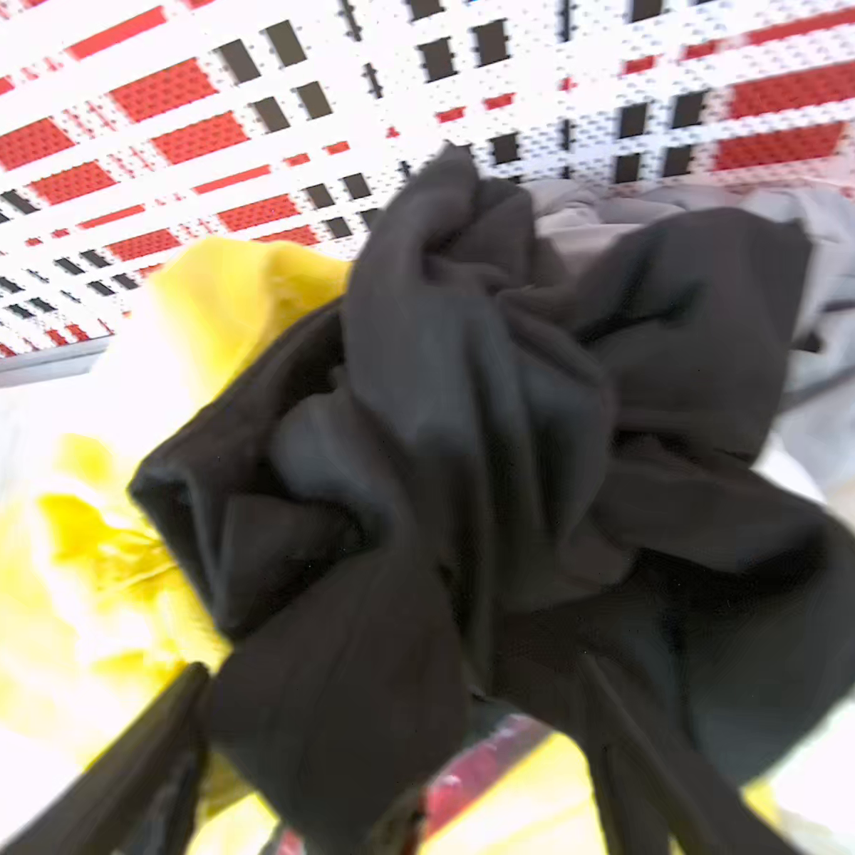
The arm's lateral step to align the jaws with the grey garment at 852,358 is 22 centimetres to the right.
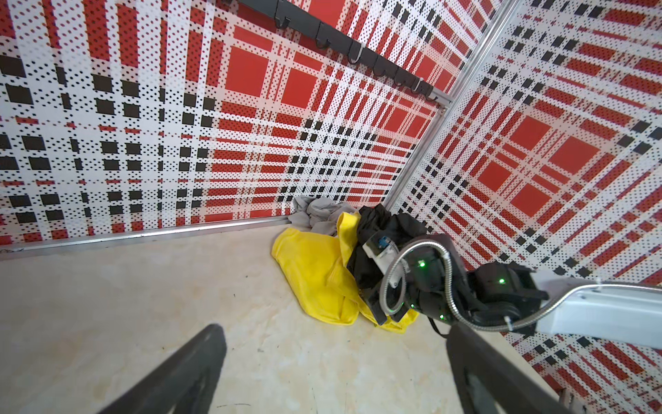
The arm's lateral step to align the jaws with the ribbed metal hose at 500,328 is 21 centimetres to the right.
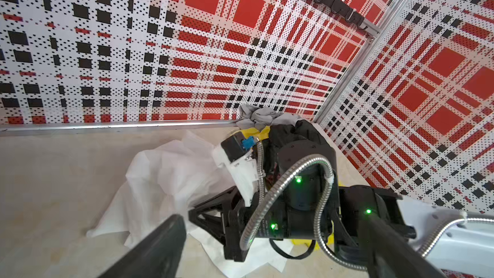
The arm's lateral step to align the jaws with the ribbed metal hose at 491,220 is 25 centimetres to the right.
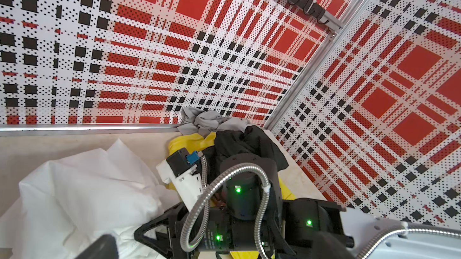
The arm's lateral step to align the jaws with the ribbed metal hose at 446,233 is 26 centimetres to the right.
